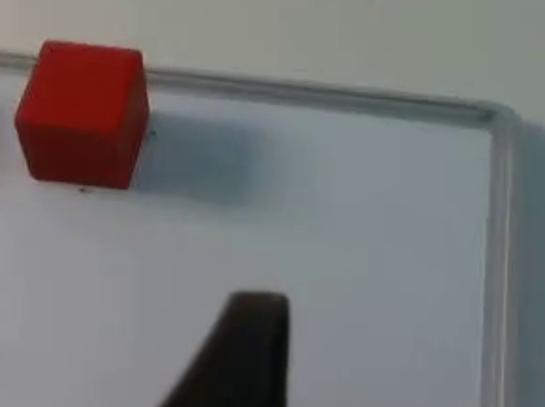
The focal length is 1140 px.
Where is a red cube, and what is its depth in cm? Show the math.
Pixel: (85, 107)
Endpoints: (75, 182), (89, 45)
Size in the image = √((89 − 75)² + (182 − 45)²) = 138 px
Real size ≈ 6.8 cm
Distance from the camera = focal length × real size / size in the image = 1140 × 6.8 / 138 = 56.2 cm
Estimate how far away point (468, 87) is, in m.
0.615
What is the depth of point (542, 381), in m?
0.515
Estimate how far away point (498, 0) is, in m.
0.653
